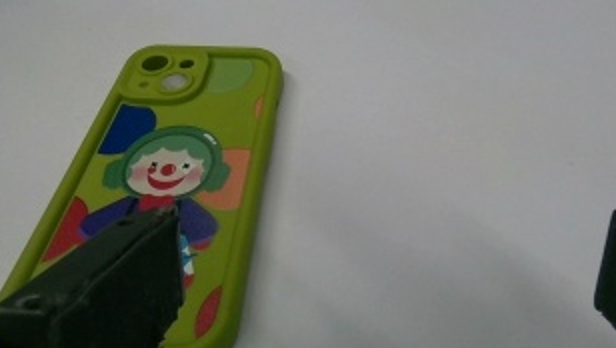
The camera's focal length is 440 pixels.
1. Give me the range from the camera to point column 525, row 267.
about 14.8 cm
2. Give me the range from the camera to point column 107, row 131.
about 19.1 cm
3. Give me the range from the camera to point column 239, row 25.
about 25.3 cm
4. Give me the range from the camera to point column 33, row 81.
about 23.3 cm
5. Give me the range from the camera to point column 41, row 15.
about 27.2 cm
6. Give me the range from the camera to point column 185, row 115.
about 19.4 cm
